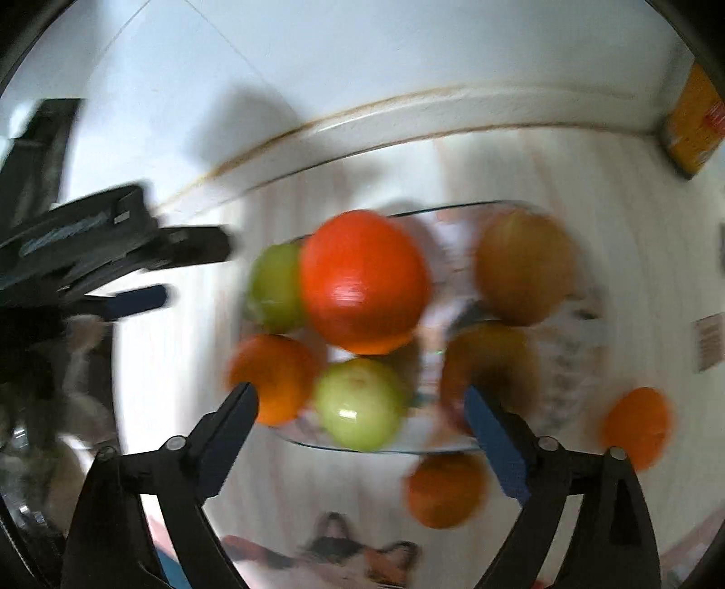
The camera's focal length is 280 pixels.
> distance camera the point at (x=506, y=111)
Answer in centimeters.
18.0 centimeters
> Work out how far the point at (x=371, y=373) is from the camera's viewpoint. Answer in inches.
5.5 inches
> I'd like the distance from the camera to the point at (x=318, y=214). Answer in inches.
9.6 inches
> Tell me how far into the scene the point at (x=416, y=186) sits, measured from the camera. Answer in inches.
8.5 inches
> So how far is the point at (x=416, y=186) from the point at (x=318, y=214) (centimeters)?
9.0 centimeters
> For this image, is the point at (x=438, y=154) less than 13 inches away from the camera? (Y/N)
Y
